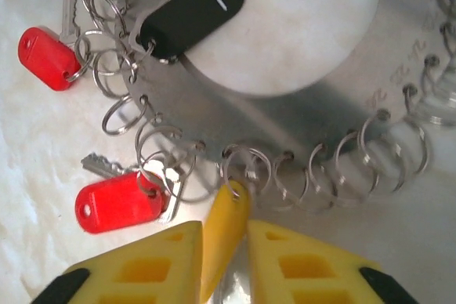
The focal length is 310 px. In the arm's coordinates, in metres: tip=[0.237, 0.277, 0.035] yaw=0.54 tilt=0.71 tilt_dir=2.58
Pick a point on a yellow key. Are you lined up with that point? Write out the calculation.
Yellow key: pixel (225, 229)
Spot straight below the gripper: (241, 226)
Error right in the image ~ -0.005 m
Error up in the image ~ -0.001 m
Image right, in the arm's axes = (cos(yaw), sin(yaw)) = (cos(0.54), sin(0.54)) = (0.858, 0.514)
Image up, in the arm's axes = (-sin(yaw), cos(yaw)) = (-0.514, 0.858)
Move = error right * image right + error up * image up = -0.005 * (0.858, 0.514) + (-0.001) * (-0.514, 0.858) = (-0.004, -0.003) m
New position = tip + move = (0.237, 0.277) + (-0.004, -0.003) = (0.233, 0.274) m
Length of the move = sqrt((-0.004)**2 + (-0.003)**2) = 0.005 m
Lined up (within 0.02 m)? 0.005 < 0.02, so yes
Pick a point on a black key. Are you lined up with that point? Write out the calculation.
Black key: pixel (193, 10)
Spot straight below the gripper: (241, 226)
Error right in the image ~ -0.020 m
Error up in the image ~ 0.085 m
Image right, in the arm's axes = (cos(yaw), sin(yaw)) = (cos(0.54), sin(0.54)) = (0.858, 0.514)
Image up, in the arm's axes = (-sin(yaw), cos(yaw)) = (-0.514, 0.858)
Move = error right * image right + error up * image up = -0.020 * (0.858, 0.514) + 0.085 * (-0.514, 0.858) = (-0.061, 0.063) m
New position = tip + move = (0.237, 0.277) + (-0.061, 0.063) = (0.176, 0.340) m
Length of the move = sqrt((-0.061)**2 + 0.063**2) = 0.088 m
Lined up (within 0.02 m)? 0.088 >= 0.02, so no
